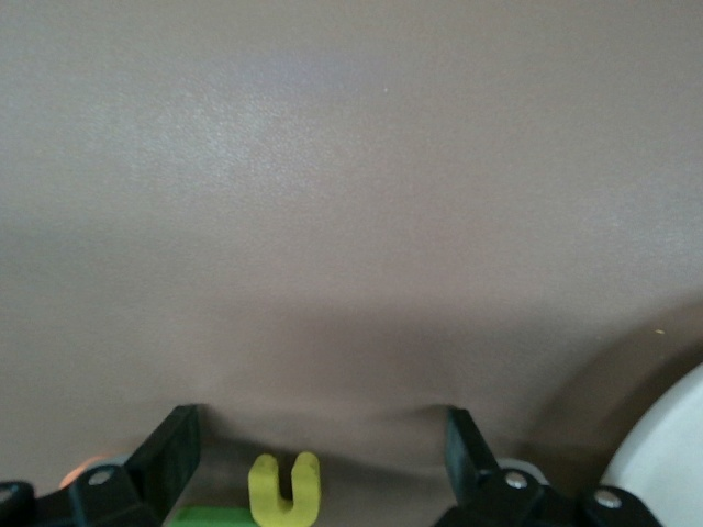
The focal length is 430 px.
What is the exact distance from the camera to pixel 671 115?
14.1 centimetres

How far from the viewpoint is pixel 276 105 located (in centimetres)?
14.3

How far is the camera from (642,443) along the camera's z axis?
4.68 inches

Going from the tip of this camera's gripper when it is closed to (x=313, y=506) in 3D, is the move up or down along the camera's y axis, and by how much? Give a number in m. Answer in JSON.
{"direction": "down", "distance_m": 0.021}

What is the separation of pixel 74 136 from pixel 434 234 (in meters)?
0.128

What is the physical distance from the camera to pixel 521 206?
14.4 centimetres

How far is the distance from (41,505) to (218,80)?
130mm

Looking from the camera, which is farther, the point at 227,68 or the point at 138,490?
the point at 227,68

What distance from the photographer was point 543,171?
143mm

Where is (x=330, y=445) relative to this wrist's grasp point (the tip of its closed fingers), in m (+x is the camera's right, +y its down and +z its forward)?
(0.002, 0.003, -0.016)

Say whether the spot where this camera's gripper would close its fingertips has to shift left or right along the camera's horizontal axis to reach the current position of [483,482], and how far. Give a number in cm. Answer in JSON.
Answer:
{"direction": "right", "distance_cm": 4.5}

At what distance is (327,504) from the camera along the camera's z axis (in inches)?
5.85

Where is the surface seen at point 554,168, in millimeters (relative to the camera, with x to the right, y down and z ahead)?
(67, -33, 143)

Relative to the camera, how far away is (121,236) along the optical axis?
0.478ft

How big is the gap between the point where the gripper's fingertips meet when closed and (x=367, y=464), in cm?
2.4

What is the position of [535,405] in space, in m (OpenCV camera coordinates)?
(0.062, 0.048, 0.146)

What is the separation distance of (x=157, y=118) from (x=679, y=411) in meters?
0.185

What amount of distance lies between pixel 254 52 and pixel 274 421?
0.127 metres

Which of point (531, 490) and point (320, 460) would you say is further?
point (320, 460)

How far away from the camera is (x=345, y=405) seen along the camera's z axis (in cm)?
14.7

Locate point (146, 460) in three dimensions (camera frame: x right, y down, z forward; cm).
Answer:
(-5.6, 5.3, 11.3)

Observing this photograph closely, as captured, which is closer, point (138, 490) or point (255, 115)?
point (138, 490)

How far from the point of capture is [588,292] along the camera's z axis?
0.473 feet

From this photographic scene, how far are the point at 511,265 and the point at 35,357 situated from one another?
168 mm

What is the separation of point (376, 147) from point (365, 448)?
104 mm
